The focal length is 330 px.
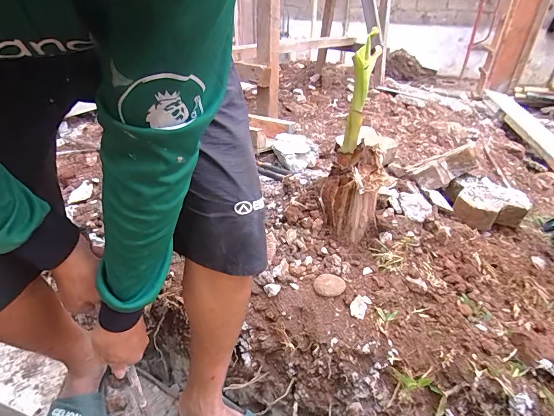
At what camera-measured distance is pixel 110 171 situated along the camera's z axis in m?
0.32

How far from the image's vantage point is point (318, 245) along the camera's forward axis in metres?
0.73

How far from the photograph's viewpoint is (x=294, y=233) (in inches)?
28.90

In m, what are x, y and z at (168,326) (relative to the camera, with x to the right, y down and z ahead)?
(-0.241, 0.261, 0.727)

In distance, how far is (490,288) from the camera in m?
0.68

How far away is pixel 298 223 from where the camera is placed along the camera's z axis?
29.14 inches

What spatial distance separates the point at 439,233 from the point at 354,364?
337mm

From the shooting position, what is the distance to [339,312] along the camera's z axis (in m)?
0.64

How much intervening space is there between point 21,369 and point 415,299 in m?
0.90

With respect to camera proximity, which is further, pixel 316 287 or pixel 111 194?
pixel 316 287

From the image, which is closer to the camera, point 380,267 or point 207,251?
point 207,251

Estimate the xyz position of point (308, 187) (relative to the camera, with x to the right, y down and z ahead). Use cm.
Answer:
(7.6, -5.1, 80.7)

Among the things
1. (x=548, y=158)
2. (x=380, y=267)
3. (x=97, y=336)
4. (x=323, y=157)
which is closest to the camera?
(x=97, y=336)

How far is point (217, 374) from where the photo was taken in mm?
558

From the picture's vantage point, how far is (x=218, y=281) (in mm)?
481

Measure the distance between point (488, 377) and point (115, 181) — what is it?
64.8 centimetres

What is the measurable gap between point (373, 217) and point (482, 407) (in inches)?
15.28

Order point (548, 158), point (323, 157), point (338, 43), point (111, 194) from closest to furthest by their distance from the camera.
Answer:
point (111, 194) < point (323, 157) < point (548, 158) < point (338, 43)

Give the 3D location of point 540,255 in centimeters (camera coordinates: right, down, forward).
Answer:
(65.6, 11.7, 81.5)

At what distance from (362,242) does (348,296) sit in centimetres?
13.9

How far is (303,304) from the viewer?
663mm

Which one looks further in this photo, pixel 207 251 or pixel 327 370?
pixel 327 370

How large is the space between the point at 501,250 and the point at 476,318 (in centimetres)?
21.6
